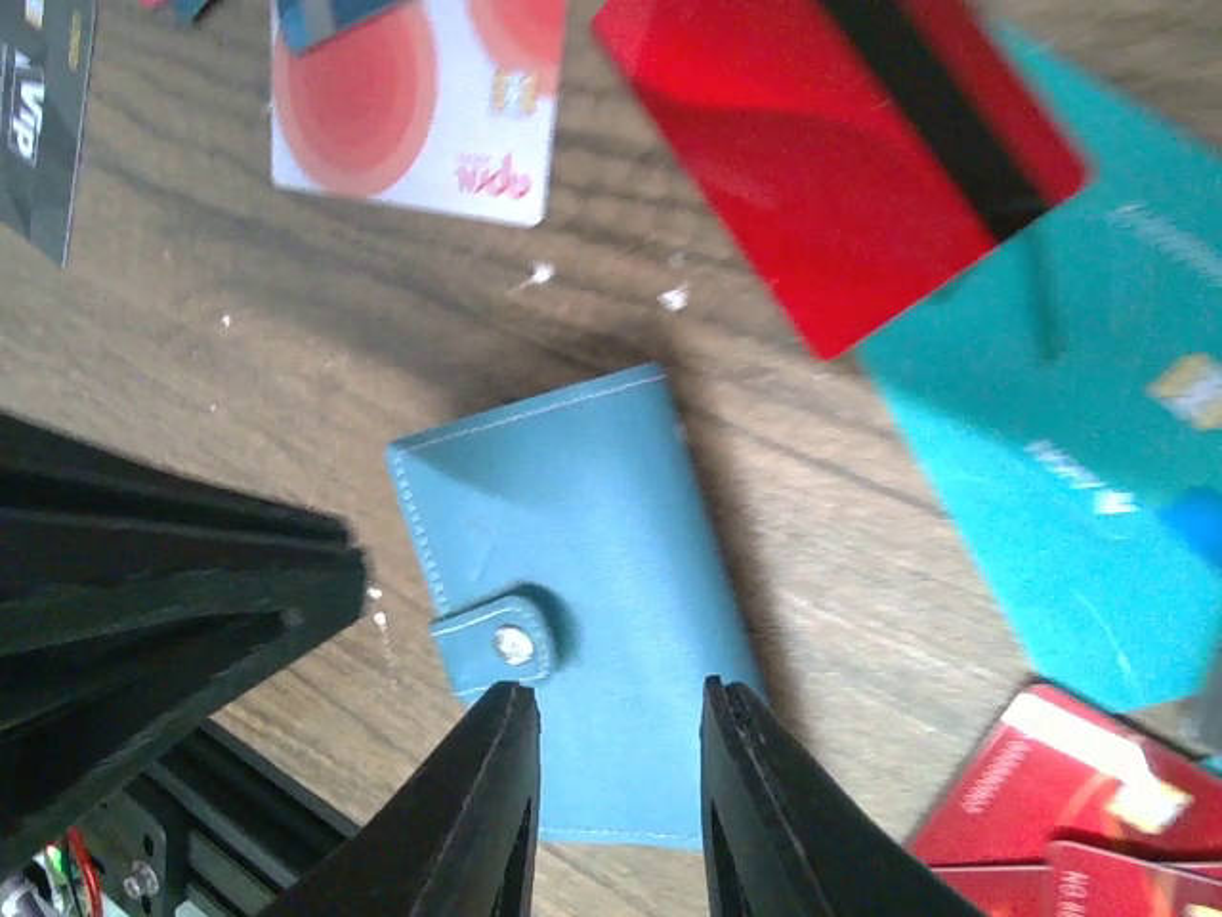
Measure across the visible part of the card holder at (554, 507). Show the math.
Real span ≈ 10.5 cm
Opposite edges: (517, 404), (655, 845)
Apparent span = sqrt((655 - 517)^2 + (845 - 404)^2) = 462 px
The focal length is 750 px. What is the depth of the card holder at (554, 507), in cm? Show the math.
Distance = focal length * real span / apparent span = 750 * 10.5 / 462 = 17.0 cm
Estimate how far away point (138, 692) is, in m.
0.12
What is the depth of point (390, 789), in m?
0.24
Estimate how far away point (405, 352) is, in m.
0.19
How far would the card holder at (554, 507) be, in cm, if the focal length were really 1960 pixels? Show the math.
Distance = focal length * real span / apparent span = 1960 * 10.5 / 462 = 44.5 cm
